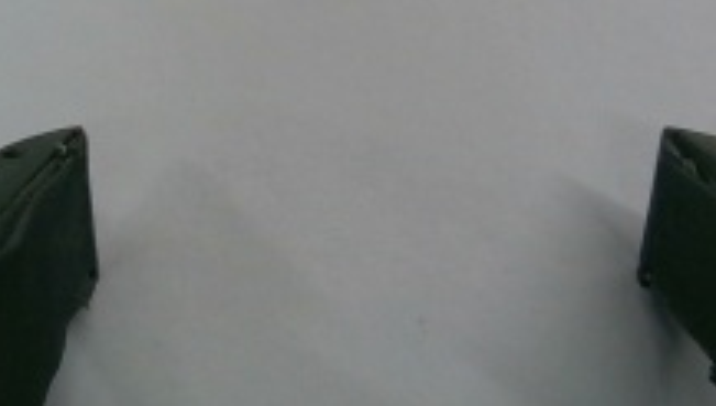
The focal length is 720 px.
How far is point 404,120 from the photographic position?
0.12 meters

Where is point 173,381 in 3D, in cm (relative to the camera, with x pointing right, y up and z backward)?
(-2.5, -2.4, -9.7)

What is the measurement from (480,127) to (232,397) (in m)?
0.06

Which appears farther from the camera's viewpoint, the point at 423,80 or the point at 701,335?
the point at 423,80

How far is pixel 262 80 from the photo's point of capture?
117mm

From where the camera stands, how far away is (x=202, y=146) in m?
0.11

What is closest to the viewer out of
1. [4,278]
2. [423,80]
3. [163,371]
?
[4,278]

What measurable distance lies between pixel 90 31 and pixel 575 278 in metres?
0.09

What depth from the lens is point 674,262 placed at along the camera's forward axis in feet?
0.28

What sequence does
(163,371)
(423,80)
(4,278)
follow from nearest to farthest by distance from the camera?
(4,278) < (163,371) < (423,80)

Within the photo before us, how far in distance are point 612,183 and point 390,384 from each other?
4.7cm

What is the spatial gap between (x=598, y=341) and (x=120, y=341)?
0.07m

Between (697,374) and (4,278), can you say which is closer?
(4,278)

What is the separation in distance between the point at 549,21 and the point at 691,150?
0.158 feet

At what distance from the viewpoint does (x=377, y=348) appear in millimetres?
101

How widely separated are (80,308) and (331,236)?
37mm

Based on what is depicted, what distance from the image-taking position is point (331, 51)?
120 mm

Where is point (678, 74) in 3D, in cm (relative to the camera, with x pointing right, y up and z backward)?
(5.4, 2.2, -12.3)

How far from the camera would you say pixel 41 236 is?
0.242ft

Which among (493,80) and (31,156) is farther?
(493,80)

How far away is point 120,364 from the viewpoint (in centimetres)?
9.8

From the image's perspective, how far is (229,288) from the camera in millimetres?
103

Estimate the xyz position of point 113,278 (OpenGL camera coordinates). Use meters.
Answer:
(-0.035, -0.011, -0.102)
